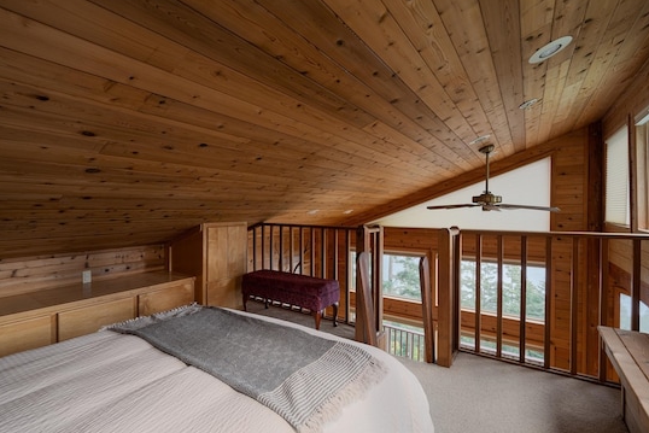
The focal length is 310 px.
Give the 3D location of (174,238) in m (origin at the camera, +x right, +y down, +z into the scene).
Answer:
(-1.74, 0.25, 3.49)

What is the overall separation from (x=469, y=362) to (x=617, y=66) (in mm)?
2568

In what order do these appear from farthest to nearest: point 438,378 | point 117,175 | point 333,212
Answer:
1. point 333,212
2. point 438,378
3. point 117,175

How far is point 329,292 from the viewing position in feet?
10.1

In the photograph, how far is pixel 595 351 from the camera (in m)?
4.02

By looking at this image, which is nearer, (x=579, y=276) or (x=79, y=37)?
(x=79, y=37)

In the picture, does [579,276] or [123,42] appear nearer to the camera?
[123,42]

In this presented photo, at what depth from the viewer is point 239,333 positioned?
1684 mm

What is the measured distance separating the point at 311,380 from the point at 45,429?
87 cm

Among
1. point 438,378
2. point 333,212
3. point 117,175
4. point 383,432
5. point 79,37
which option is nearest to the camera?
point 79,37

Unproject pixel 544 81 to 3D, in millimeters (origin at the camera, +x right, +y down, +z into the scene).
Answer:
(1575, -977, 2307)

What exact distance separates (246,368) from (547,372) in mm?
2259

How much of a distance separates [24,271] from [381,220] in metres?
5.24

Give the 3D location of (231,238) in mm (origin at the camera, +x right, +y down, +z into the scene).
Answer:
(-1110, 251, 3594)

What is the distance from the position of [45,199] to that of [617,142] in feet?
18.3

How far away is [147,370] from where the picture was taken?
4.19 feet

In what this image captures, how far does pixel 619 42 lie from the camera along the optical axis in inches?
80.8

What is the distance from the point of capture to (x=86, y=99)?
48.0 inches

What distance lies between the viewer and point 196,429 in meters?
0.96

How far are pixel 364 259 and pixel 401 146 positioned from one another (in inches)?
49.2

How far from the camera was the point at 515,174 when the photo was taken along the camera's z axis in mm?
5128

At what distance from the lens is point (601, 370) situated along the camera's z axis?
7.51 ft
